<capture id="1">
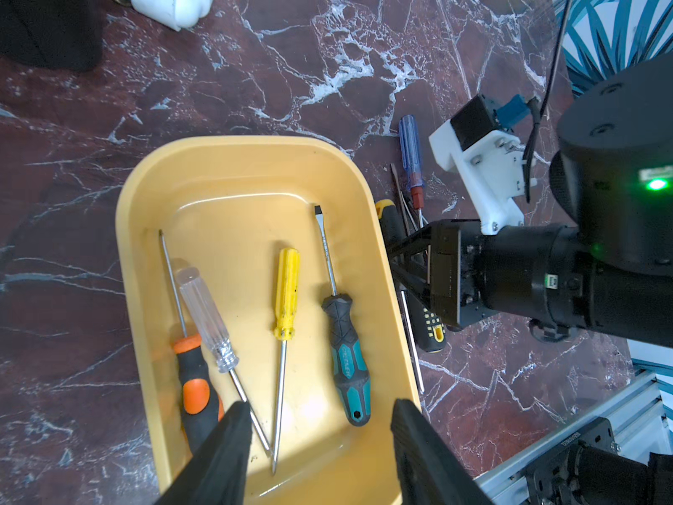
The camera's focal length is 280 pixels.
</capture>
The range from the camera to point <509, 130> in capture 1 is 8 in.
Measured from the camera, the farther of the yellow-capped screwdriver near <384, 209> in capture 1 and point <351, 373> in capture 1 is the yellow-capped screwdriver near <384, 209> in capture 1.
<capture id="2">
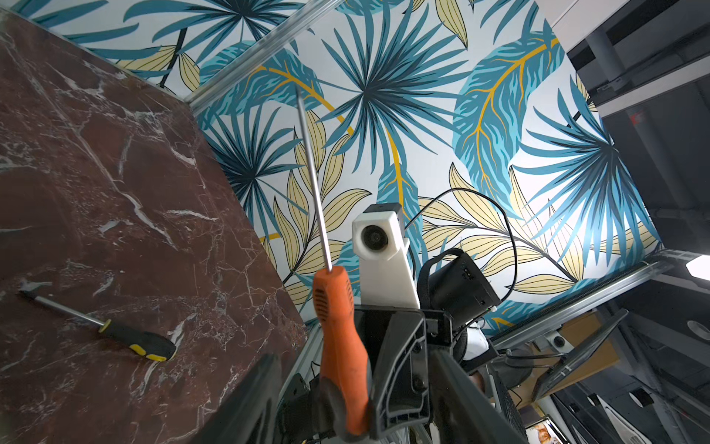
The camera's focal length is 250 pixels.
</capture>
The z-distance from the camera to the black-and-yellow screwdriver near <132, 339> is 12 in.
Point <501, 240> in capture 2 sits 27 in from the camera.
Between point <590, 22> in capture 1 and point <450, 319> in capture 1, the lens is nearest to point <450, 319> in capture 1.
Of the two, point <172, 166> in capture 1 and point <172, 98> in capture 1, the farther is point <172, 98> in capture 1.
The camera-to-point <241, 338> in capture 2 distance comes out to 18 in.
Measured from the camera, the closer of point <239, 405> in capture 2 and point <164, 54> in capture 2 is point <239, 405> in capture 2.
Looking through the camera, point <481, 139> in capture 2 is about 27 in away.
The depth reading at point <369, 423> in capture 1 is 9 in.
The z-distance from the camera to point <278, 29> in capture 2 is 28 in.
